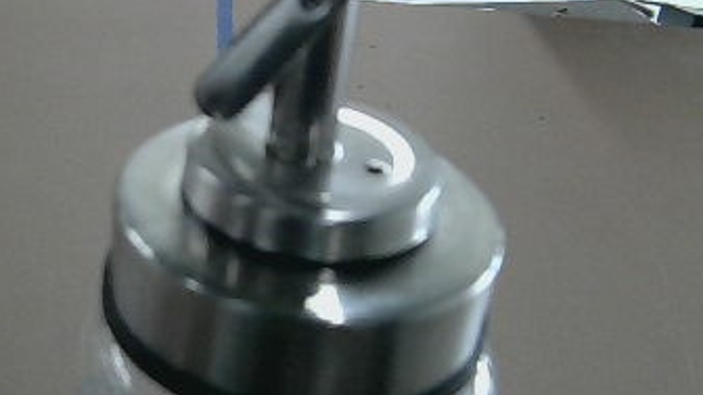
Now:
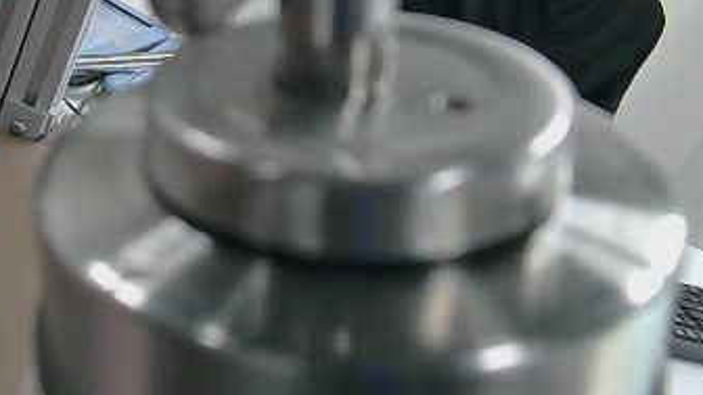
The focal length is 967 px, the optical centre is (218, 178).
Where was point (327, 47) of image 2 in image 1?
moved
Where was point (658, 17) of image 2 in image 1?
out of view
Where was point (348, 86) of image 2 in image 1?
moved
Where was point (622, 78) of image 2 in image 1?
out of view
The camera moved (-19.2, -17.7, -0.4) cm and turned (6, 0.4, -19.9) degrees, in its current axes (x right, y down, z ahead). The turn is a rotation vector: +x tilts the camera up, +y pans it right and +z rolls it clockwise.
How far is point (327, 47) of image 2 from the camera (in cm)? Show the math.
In image 1: it moved, so can't triangulate
Depth ≈ 21.2 cm
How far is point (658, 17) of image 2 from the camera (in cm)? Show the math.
In image 1: out of view, so can't triangulate
Depth ≈ 158.2 cm
